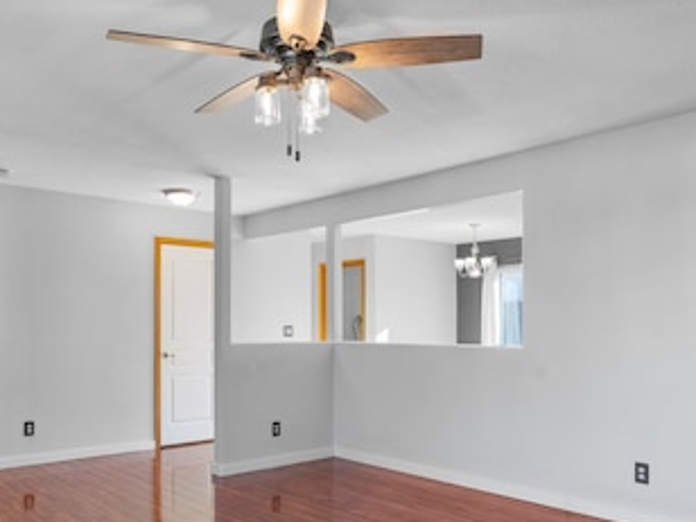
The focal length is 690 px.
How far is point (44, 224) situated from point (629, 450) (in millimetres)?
4998

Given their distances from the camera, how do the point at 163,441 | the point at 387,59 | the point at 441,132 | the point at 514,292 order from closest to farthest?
the point at 387,59, the point at 441,132, the point at 163,441, the point at 514,292

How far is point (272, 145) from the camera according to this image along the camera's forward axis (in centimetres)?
463

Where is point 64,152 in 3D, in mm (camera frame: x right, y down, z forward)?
(-1981, -744, 4784)

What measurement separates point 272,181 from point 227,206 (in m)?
0.46

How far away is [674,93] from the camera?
373 cm

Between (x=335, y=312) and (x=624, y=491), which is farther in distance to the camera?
(x=335, y=312)

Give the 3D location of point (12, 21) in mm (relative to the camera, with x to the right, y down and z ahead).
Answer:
(-1330, -939, 2745)

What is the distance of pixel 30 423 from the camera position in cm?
575

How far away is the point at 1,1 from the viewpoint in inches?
101

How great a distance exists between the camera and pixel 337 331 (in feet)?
21.1

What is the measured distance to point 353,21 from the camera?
2739 mm

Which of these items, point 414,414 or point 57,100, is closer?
point 57,100

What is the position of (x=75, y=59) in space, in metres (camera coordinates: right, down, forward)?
(-1.24, -0.90, 3.14)

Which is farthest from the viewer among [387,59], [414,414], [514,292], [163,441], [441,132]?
[514,292]

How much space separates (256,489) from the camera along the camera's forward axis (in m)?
4.91

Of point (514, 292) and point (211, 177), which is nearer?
point (211, 177)

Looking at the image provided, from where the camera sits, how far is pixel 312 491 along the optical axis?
15.9 ft

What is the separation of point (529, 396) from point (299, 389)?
211 centimetres

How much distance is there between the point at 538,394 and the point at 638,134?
1.77m

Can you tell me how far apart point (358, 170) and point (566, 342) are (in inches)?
79.9

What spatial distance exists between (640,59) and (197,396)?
5.14 m

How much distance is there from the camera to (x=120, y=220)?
21.3 feet
